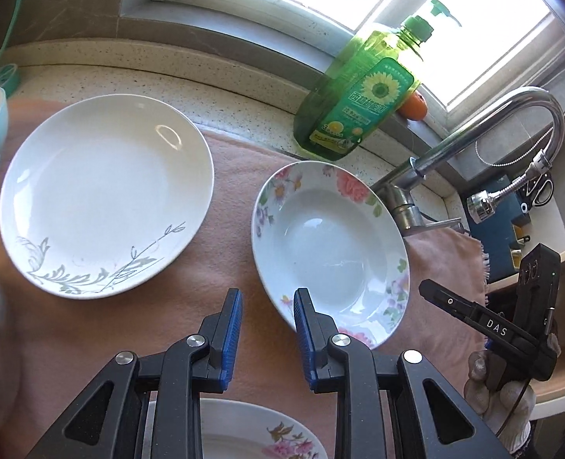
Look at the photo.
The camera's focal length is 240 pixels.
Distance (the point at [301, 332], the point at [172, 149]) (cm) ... 17.5
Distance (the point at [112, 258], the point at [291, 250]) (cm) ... 14.5
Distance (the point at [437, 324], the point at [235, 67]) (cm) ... 47.0
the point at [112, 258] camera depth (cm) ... 13.4
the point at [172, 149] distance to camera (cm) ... 18.0
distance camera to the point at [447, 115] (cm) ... 48.4
